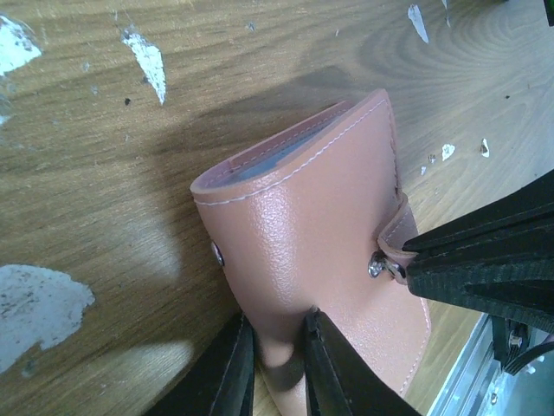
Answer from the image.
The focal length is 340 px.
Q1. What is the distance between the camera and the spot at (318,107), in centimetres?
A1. 11.4 cm

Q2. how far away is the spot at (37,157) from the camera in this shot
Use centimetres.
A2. 6.2 cm

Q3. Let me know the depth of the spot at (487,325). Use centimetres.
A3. 27.1 cm

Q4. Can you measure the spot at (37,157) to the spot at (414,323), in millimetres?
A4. 136 mm

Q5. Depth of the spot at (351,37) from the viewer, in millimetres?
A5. 123 mm

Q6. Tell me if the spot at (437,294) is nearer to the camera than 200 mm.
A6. yes

